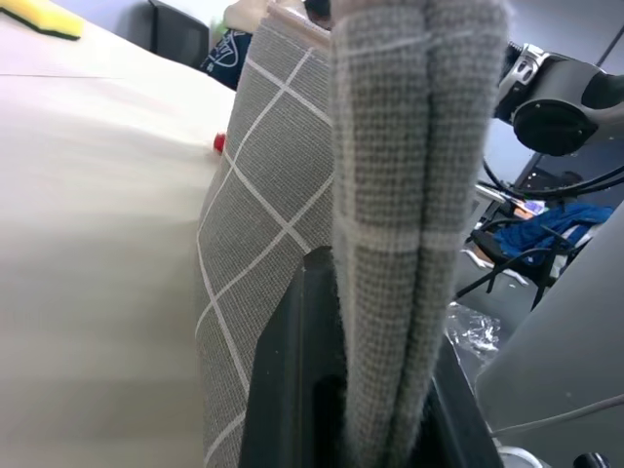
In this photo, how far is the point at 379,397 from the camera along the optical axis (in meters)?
0.06

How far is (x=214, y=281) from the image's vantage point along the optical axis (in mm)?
144

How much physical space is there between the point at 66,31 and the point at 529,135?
64.2 centimetres

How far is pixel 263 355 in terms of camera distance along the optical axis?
63 millimetres

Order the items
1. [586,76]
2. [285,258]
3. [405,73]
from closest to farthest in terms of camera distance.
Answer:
1. [405,73]
2. [285,258]
3. [586,76]

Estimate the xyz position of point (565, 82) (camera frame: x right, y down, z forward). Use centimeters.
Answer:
(20.7, -12.4, 30.8)

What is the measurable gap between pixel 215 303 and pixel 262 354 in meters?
0.08

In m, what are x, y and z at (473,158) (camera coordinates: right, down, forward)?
(0.022, -0.010, 0.052)

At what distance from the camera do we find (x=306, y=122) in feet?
0.38

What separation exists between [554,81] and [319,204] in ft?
1.02

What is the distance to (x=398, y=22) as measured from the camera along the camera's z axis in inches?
1.85

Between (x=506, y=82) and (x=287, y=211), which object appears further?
(x=506, y=82)

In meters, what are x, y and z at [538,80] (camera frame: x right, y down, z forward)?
(0.191, -0.130, 0.320)

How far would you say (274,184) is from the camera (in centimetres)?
12.1

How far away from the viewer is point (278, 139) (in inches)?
4.93

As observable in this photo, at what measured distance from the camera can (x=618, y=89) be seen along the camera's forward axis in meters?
0.30

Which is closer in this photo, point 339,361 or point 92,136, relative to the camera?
point 339,361

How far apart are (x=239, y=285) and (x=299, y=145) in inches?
1.89

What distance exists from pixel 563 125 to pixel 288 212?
30.1 cm

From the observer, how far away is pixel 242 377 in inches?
4.20

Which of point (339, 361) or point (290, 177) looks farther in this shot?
point (290, 177)

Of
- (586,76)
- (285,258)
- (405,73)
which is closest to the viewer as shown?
(405,73)

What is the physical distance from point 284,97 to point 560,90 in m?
0.28
